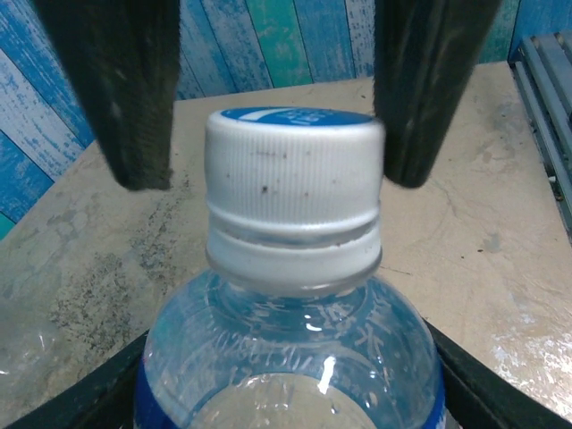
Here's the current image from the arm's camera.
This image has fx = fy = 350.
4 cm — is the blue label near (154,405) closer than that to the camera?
No
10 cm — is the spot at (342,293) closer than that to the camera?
Yes
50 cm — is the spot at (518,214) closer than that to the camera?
Yes
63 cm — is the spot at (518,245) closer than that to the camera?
Yes
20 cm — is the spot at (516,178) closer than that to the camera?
No
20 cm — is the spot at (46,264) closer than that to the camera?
No
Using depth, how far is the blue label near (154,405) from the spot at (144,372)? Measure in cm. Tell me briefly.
~0.8 cm
